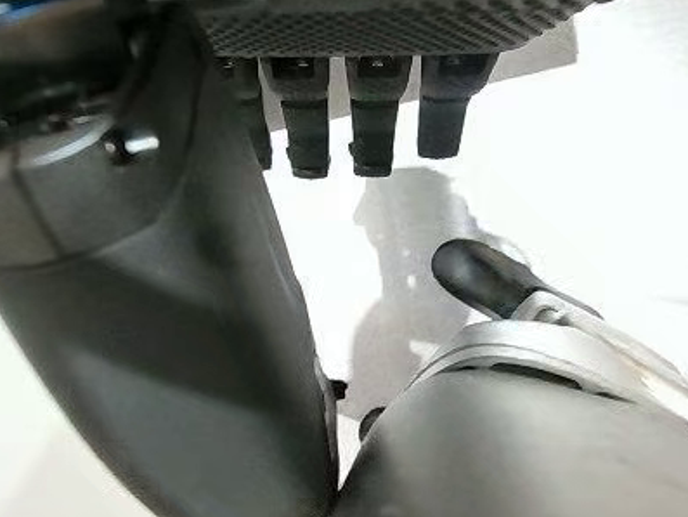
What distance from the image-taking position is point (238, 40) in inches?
3.40

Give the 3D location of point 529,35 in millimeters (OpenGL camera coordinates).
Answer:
(30, 36, -87)

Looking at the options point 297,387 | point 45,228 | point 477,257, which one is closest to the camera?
point 45,228

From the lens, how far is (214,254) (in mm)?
56

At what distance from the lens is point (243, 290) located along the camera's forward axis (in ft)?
0.195

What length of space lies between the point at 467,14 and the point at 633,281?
2.120 feet

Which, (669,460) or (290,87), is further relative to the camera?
(290,87)

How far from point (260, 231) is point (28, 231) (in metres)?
0.024

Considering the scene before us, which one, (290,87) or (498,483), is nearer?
(498,483)

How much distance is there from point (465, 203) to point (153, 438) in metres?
0.641

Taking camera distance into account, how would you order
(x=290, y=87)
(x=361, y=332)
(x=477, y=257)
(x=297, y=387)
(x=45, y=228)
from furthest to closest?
(x=361, y=332) → (x=477, y=257) → (x=290, y=87) → (x=297, y=387) → (x=45, y=228)

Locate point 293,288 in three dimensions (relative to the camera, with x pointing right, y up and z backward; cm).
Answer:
(-0.7, -0.4, -7.1)

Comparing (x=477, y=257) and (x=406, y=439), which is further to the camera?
(x=477, y=257)

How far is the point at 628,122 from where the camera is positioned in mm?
629

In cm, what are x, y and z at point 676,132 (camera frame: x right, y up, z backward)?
(37.6, 14.2, -62.0)

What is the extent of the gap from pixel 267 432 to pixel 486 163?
0.639 m

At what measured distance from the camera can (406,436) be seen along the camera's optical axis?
3.37 inches

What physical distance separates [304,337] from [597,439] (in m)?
0.045

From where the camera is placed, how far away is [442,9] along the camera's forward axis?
0.070 meters

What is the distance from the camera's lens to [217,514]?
0.077 m

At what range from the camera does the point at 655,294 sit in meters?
0.629

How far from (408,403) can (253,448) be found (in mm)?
35

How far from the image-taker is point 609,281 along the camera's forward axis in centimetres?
63.6
